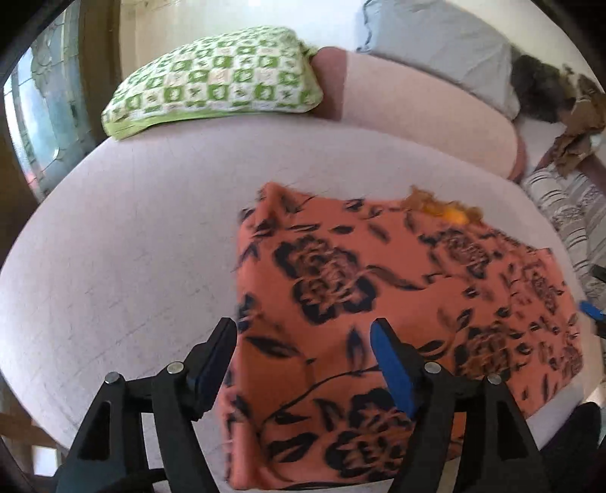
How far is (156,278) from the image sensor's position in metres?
0.184

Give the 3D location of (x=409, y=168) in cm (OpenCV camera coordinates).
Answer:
(19.6, -16.6, 37.0)

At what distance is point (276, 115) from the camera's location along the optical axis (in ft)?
1.536

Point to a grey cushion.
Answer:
(443, 46)

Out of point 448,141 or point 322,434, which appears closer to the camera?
point 322,434

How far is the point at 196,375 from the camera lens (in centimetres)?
6.9

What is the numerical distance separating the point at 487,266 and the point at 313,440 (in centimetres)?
24.9

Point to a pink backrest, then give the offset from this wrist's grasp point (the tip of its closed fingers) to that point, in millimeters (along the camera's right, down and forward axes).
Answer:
(417, 110), offset (319, -448, 359)

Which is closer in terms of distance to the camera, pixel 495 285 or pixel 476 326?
pixel 476 326

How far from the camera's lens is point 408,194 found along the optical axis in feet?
1.010

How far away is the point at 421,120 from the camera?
50.3cm

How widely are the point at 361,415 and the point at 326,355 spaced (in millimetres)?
46

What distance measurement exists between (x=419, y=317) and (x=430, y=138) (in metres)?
0.601

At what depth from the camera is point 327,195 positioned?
282 millimetres

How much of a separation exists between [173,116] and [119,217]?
0.294m

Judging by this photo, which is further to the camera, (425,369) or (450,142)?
(450,142)

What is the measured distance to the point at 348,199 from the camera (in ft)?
0.925

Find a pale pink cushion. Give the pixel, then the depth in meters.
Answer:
[125,247], 0.202 meters

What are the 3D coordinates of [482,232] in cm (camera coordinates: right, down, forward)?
(24.9, -3.8, 25.0)

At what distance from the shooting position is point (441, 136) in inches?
20.31
